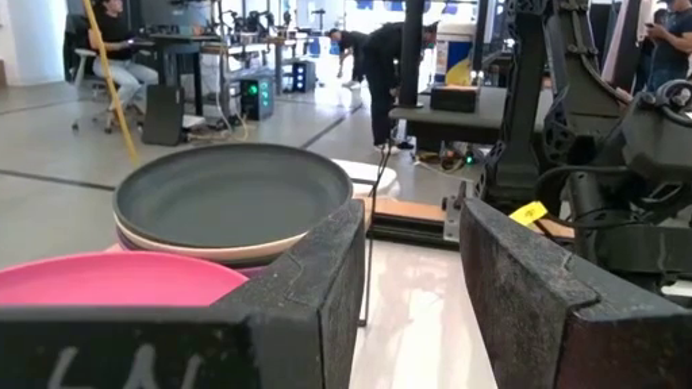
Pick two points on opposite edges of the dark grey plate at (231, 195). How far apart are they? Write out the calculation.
Real size ≈ 19.1 cm
Opposite edges: (114, 196), (350, 196)
Size in the image = 350 - 114 = 236 px
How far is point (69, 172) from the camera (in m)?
3.110
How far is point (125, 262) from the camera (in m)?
0.262
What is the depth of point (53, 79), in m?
5.228
